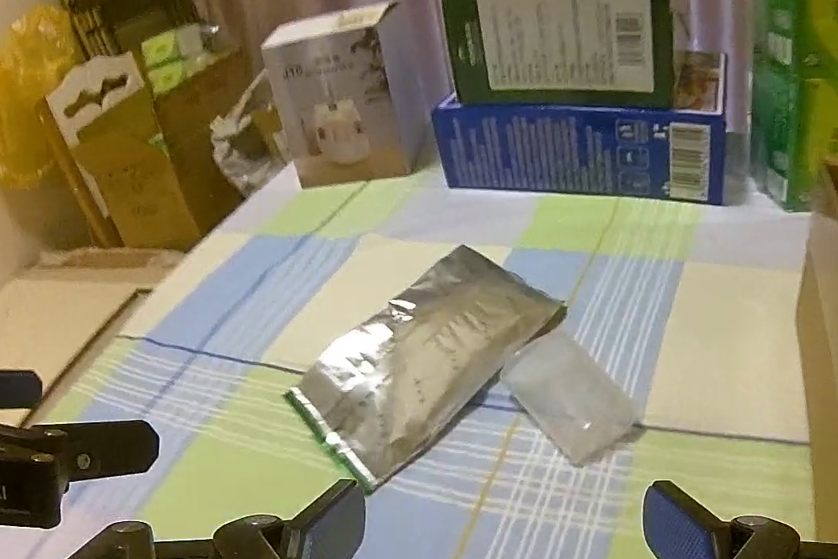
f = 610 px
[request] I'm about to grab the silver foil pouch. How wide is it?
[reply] ~8.0 cm
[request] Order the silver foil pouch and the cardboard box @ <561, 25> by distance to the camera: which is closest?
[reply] the silver foil pouch
